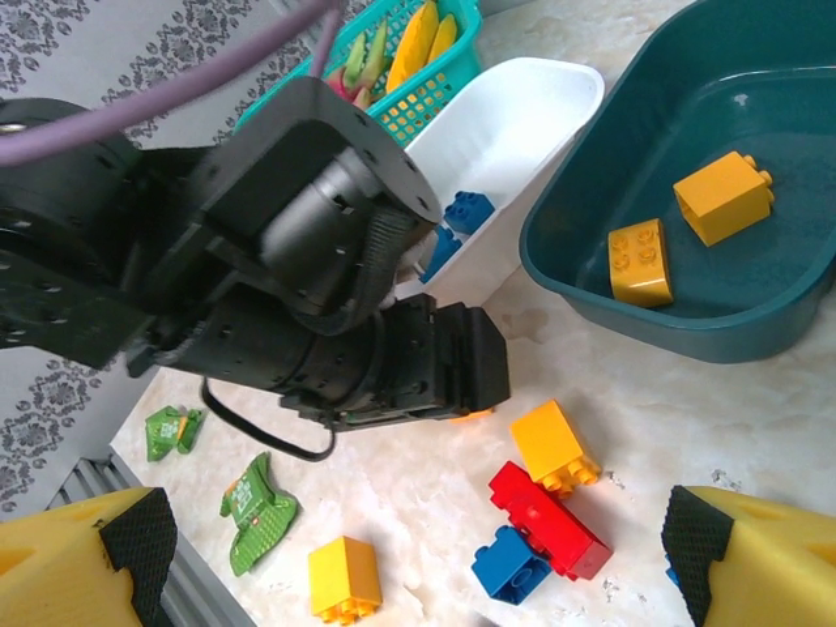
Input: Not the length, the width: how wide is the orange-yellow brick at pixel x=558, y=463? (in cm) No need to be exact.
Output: 3 centimetres
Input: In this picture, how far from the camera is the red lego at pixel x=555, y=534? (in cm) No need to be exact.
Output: 26 centimetres
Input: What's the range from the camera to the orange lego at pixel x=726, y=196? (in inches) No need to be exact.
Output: 11 inches
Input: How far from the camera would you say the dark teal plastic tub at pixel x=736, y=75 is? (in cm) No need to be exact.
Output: 37 centimetres
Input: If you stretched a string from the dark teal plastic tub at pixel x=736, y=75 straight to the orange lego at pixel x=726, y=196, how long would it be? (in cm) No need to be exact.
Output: 14 centimetres
